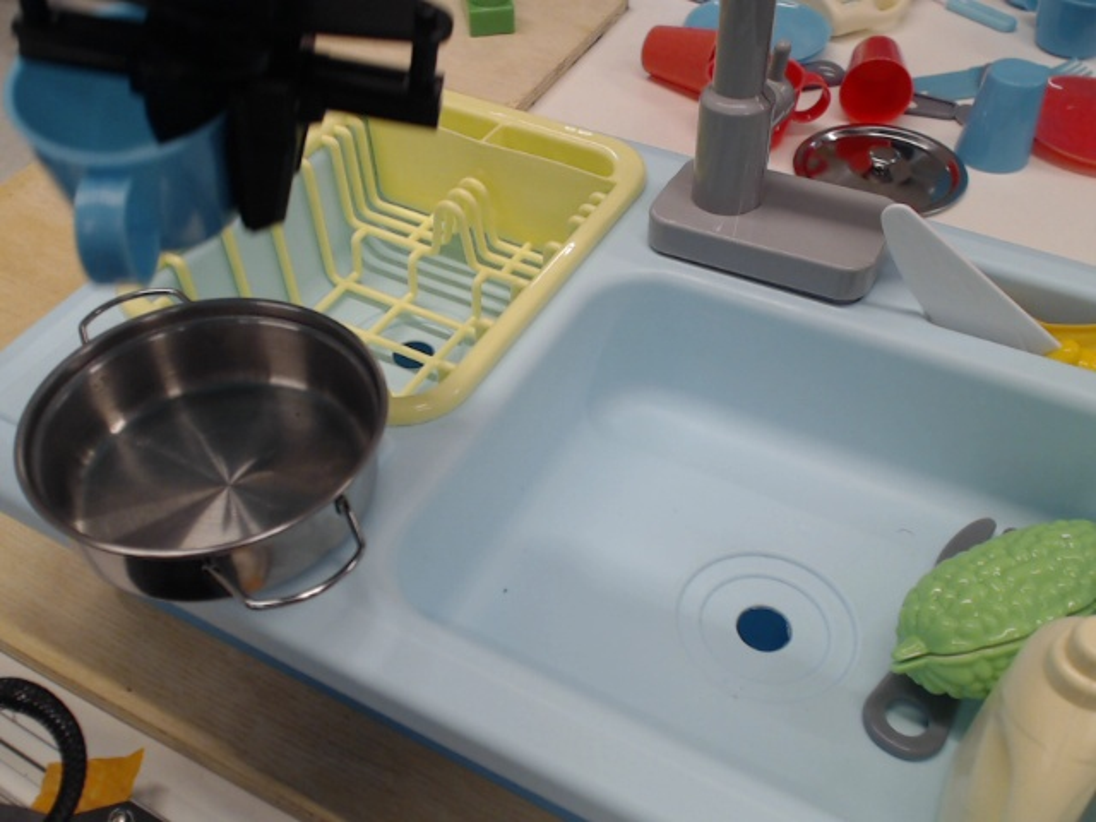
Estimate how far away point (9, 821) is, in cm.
25.6
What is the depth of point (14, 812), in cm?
25.8
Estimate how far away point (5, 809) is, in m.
0.258
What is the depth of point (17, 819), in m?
0.256
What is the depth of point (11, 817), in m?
0.257
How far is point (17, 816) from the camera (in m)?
0.257
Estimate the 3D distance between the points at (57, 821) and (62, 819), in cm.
0.1
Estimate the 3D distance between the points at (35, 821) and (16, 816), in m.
0.005
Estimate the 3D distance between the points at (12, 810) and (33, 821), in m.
0.006
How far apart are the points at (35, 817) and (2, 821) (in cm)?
0.8
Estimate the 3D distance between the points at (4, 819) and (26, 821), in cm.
0.6
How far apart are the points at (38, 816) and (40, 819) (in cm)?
0.1
